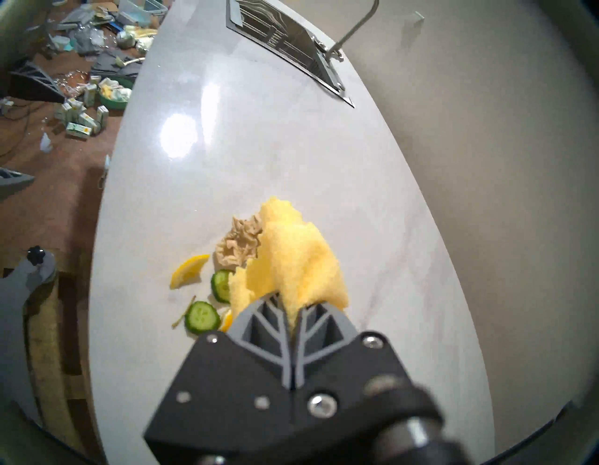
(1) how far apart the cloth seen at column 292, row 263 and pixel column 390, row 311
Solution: About 0.306 metres
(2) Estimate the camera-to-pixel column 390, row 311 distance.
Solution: About 0.344 metres
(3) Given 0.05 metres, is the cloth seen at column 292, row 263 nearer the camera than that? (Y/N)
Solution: N
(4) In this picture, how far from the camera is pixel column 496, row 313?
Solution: About 0.657 metres
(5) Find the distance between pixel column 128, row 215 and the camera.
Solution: About 0.170 metres
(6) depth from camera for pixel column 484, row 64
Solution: About 0.674 metres
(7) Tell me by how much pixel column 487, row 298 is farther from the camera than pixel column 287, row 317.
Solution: About 0.599 metres
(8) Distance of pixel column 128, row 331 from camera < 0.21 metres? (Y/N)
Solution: Y
